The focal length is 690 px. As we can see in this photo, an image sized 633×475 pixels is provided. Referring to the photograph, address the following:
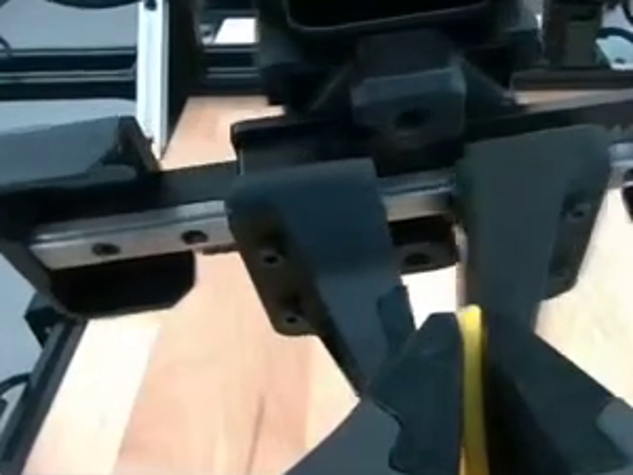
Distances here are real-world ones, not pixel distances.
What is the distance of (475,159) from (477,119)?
0.75 inches

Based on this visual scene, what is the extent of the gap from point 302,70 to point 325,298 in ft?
0.158

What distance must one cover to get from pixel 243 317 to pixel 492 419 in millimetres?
343

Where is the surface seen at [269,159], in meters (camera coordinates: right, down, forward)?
(-0.009, -0.016, 0.140)

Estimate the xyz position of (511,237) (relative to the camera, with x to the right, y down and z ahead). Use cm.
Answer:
(3.7, 0.0, 12.6)

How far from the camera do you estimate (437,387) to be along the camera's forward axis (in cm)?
7.7

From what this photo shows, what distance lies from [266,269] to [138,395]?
0.868 ft

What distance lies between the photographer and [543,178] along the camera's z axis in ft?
0.411

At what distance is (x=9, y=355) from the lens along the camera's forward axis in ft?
4.991

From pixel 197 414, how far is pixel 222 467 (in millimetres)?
37

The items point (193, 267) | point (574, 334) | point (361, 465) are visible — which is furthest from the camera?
point (574, 334)

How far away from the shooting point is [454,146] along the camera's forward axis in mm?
143

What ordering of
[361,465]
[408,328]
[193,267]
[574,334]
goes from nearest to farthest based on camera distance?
[361,465]
[408,328]
[193,267]
[574,334]

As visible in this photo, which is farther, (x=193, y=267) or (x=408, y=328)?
(x=193, y=267)

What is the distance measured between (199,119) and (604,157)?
51.9 cm

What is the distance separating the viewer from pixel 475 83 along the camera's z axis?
5.53 inches

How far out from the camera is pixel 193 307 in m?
0.430

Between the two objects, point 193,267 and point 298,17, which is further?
point 193,267

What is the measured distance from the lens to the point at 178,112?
62.4 cm

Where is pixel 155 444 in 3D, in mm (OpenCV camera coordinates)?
(-80, 104, 356)

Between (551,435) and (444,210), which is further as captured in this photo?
(444,210)

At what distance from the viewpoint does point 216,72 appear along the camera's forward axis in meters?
0.641

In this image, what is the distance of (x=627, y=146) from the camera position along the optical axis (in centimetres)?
14.7
